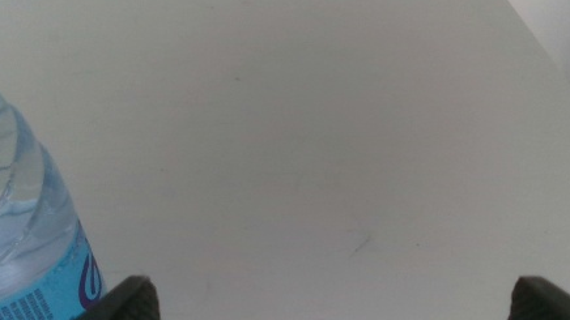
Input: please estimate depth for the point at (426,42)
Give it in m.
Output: 0.473 metres.
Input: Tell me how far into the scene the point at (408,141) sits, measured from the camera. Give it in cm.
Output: 36.8 centimetres.
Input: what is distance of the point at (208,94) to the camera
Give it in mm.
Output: 422 millimetres.
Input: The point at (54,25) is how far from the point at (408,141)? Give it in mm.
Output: 337 millimetres.
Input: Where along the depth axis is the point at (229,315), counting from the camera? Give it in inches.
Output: 10.6 inches.
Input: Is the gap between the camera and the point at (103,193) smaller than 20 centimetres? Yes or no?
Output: No.
